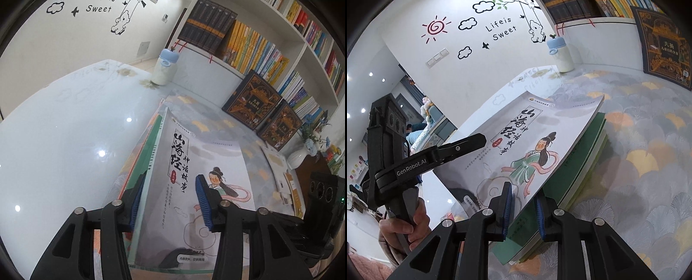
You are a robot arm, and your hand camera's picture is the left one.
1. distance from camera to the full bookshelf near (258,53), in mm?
378 mm
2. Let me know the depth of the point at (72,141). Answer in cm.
18.5 cm
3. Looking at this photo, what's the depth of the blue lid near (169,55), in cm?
37.4 cm
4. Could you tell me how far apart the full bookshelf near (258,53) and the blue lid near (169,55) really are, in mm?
396 mm
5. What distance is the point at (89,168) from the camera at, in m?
0.171 m
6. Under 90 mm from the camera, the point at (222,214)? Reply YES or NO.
YES
